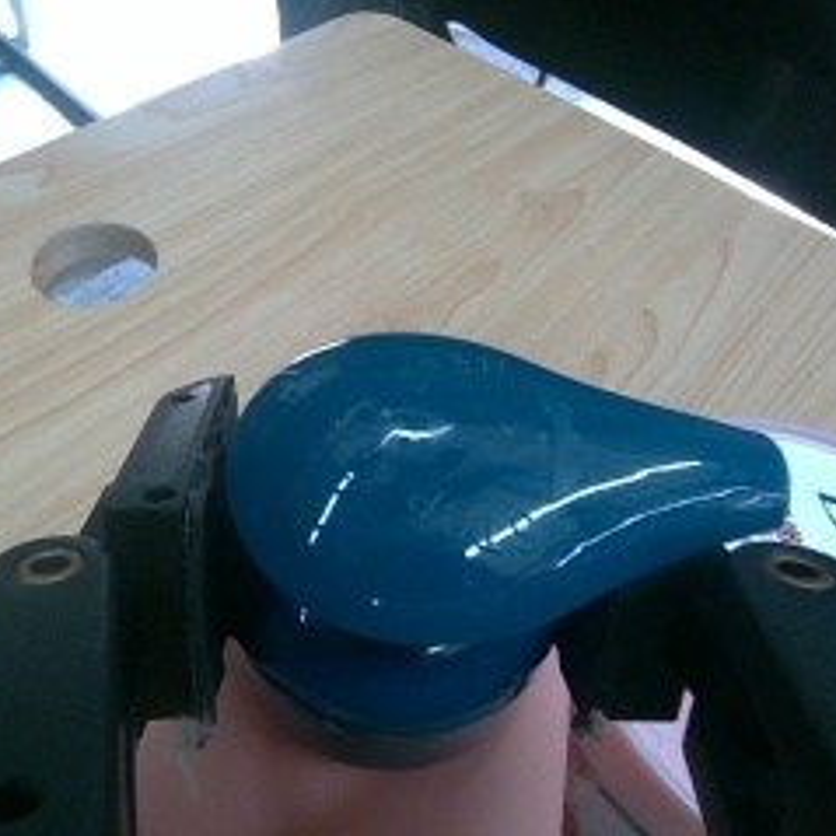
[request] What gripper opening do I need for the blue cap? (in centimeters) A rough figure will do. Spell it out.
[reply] five centimetres
